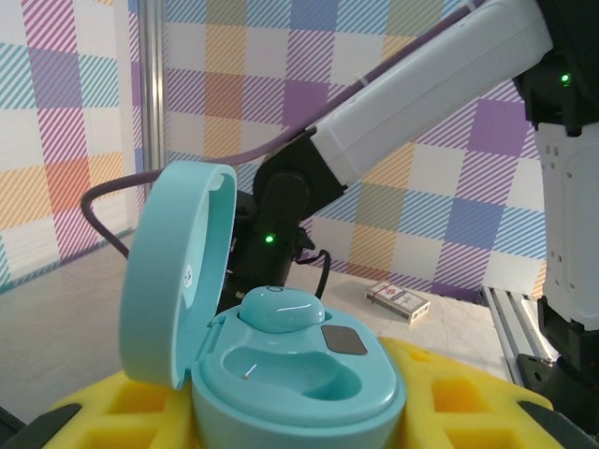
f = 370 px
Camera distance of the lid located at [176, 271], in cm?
About 5.1 cm.

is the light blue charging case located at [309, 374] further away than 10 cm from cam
No.

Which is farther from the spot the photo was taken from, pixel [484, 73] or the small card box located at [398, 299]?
The small card box located at [398, 299].

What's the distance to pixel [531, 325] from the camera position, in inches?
About 23.4 in.

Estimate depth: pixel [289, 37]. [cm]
About 68.8 cm.

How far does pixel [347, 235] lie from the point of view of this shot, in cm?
About 76.8 cm.

